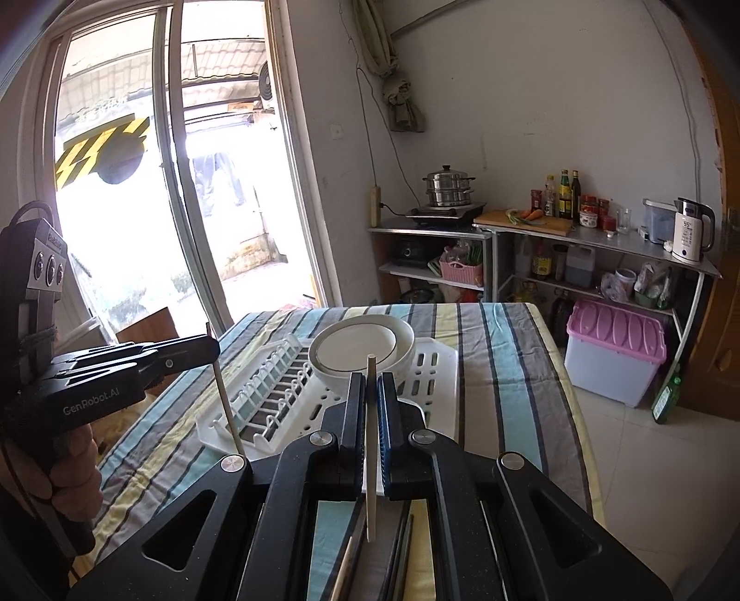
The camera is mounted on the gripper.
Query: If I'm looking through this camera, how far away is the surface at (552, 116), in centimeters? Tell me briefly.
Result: In camera coordinates, the surface at (552, 116) has a depth of 99.1 centimeters.
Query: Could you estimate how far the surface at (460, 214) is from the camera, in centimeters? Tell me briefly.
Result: Seen from the camera, the surface at (460, 214) lies at a depth of 125.2 centimeters.
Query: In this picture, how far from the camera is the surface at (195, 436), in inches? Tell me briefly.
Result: Looking through the camera, the surface at (195, 436) is about 14.5 inches away.
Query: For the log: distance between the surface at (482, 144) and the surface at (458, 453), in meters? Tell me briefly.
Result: The distance from the surface at (482, 144) to the surface at (458, 453) is 1.764 meters.
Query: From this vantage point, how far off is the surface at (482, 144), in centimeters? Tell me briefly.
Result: Relative to the camera, the surface at (482, 144) sits at a depth of 136.5 centimeters.
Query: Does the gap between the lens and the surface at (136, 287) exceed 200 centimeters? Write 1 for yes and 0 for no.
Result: 0
